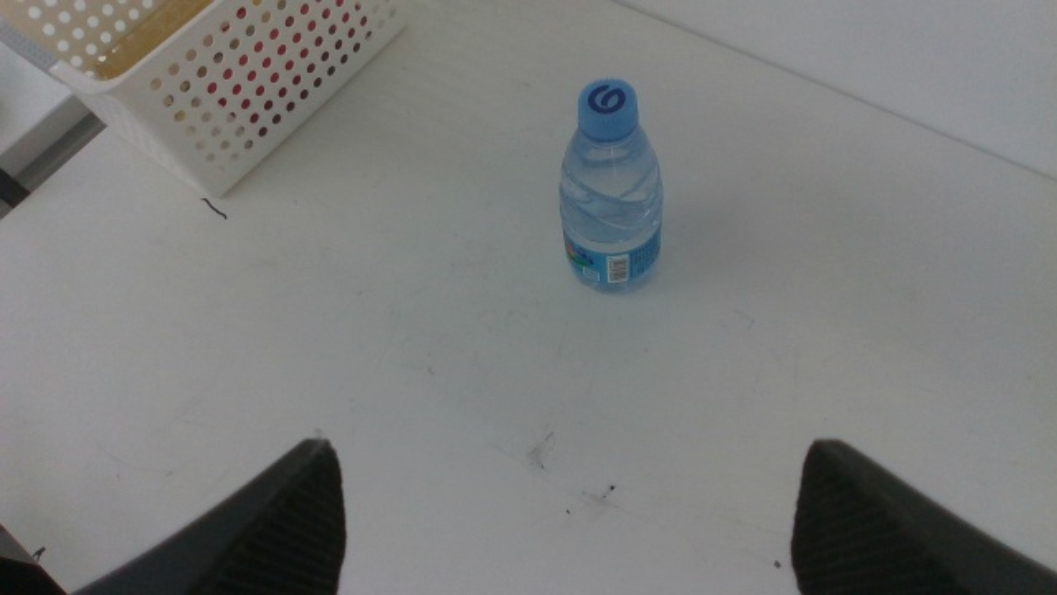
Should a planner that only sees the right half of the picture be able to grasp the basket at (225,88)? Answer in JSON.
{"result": "no"}
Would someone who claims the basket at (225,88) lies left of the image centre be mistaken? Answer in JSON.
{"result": "no"}
